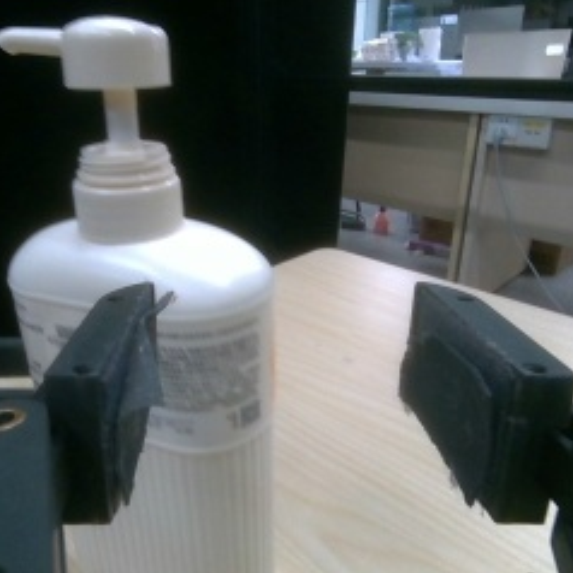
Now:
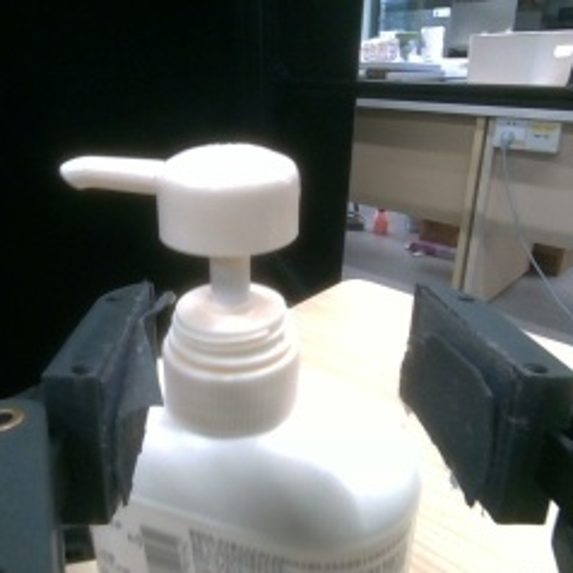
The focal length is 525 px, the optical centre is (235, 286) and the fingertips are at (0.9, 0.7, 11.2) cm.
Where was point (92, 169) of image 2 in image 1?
[17, 35]
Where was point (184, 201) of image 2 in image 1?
[76, 45]
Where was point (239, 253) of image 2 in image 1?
[118, 87]
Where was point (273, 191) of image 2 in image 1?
[145, 38]
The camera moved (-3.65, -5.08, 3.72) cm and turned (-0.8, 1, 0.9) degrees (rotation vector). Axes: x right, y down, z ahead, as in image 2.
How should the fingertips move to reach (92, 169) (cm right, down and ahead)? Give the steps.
In image 1: (17, 35)
Lens distortion: small
Without the rotation = (17, 35) rotated by (0.8, -1, -0.9) degrees = (1, 28)
Parallax in y = 28 − 169 = -141 px
Pixels from centre = 28 − 286 = -258 px
Depth = (focal length × move down − pixels from centre × move ahead) ÷ parallax = (525 × (-5.08) − (-258) × 3.72) ÷ (-141) = (-2667 − (-959.76)) ÷ (-141) = -1707.24 ÷ (-141) = 12.1 cm
Right of the camera = (x − centre x) × depth ÷ focal length = (92 − 235) × 12.1 ÷ 525 = -3.3 cm
Down from the camera = (y − centre y) × depth ÷ focal length = (169 − 286) × 12.1 ÷ 525 = -2.7 cm
From the fingertips = (right, down, depth) − fingertips = (-3.3, -2.7, 12.1) − (0.9, 0.7, 11.2) = (-4.2, -3.4, 0.9) cm
Between the fingers? no
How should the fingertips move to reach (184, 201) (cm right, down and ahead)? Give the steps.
In image 1: (76, 45)
Lens distortion: small
Without the rotation = (76, 45) rotated by (0.8, -1, -0.9) degrees = (61, 37)
Parallax in y = 37 − 201 = -164 px
Pixels from centre = 37 − 286 = -249 px
Depth = (focal length × move down − pixels from centre × move ahead) ÷ parallax = (525 × (-5.08) − (-249) × 3.72) ÷ (-164) = (-2667 − (-926.28)) ÷ (-164) = -1740.72 ÷ (-164) = 10.6 cm
Right of the camera = (x − centre x) × depth ÷ focal length = (184 − 235) × 10.6 ÷ 525 = -1.0 cm
Down from the camera = (y − centre y) × depth ÷ focal length = (201 − 286) × 10.6 ÷ 525 = -1.7 cm
From the fingertips = (right, down, depth) − fingertips = (-1.0, -1.7, 10.6) − (0.9, 0.7, 11.2) = (-1.9, -2.4, -0.6) cm
Between the fingers? no
